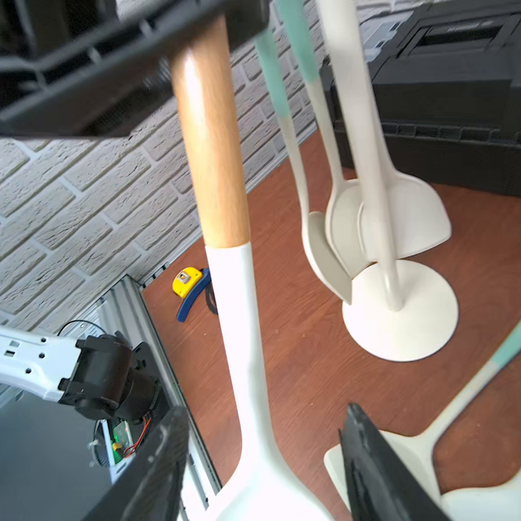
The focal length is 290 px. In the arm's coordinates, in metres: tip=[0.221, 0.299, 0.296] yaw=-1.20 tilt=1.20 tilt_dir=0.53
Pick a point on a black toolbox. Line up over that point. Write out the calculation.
Black toolbox: pixel (508, 114)
Going straight down, the gripper lands at: (373, 490)
Error right in the picture ≈ 0.232 m
Error up in the picture ≈ 0.306 m
Picture right, in the arm's axes = (cos(yaw), sin(yaw)) = (cos(-1.20), sin(-1.20)) = (0.362, -0.932)
Picture up, in the arm's axes = (-sin(yaw), cos(yaw)) = (0.932, 0.362)
Move = error right * picture right + error up * picture up = 0.232 * (0.362, -0.932) + 0.306 * (0.932, 0.362) = (0.369, -0.105) m
New position = tip + move = (0.221, 0.299) + (0.369, -0.105) = (0.590, 0.194) m
Length of the move = sqrt(0.369^2 + (-0.105)^2) = 0.384 m
Lined up before the move (within 0.02 m)? 0.384 >= 0.02, so no
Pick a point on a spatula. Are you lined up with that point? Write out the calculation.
Spatula: pixel (508, 502)
Going straight down, the gripper lands at: (373, 490)
Error right in the picture ≈ 0.111 m
Error up in the picture ≈ -0.010 m
Picture right, in the arm's axes = (cos(yaw), sin(yaw)) = (cos(-1.20), sin(-1.20)) = (0.362, -0.932)
Picture up, in the arm's axes = (-sin(yaw), cos(yaw)) = (0.932, 0.362)
Move = error right * picture right + error up * picture up = 0.111 * (0.362, -0.932) + (-0.010) * (0.932, 0.362) = (0.031, -0.107) m
New position = tip + move = (0.221, 0.299) + (0.031, -0.107) = (0.252, 0.192) m
Length of the move = sqrt(0.031^2 + (-0.107)^2) = 0.111 m
Lined up (within 0.02 m)? 0.111 >= 0.02, so no
